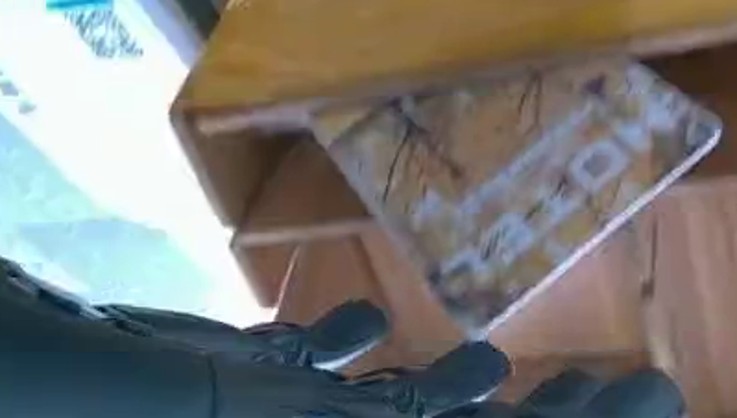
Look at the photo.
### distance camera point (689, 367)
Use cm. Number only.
19.8

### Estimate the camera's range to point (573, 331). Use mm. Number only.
248

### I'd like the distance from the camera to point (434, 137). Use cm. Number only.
15.4

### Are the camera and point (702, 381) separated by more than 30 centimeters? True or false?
false

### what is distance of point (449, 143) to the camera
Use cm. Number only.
15.2

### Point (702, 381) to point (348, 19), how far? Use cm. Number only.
13.4

